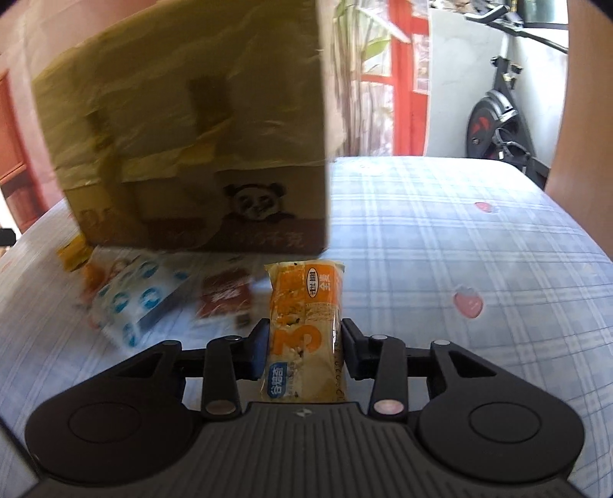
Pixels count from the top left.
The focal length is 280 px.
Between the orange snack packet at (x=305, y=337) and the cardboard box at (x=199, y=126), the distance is 15cm.
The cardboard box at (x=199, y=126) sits 17cm from the camera.
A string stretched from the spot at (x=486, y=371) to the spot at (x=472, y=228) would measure 22cm.
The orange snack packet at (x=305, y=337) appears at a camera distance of 11cm.
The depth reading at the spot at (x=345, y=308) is 18cm.
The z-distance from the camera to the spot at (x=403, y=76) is 51cm.
